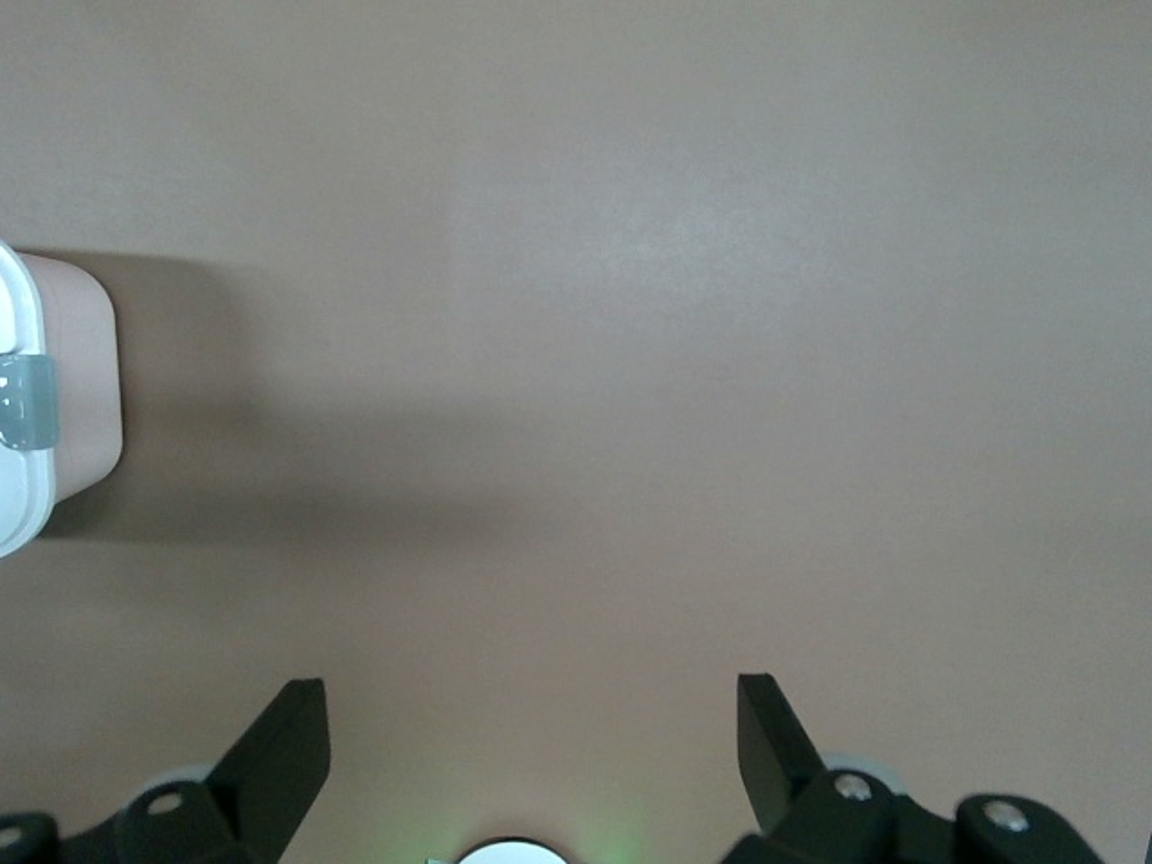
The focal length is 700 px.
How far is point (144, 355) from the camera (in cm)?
60.9
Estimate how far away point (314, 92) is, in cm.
57.5
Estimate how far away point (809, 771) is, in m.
0.115
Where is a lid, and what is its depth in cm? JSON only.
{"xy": [29, 427], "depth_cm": 45.5}
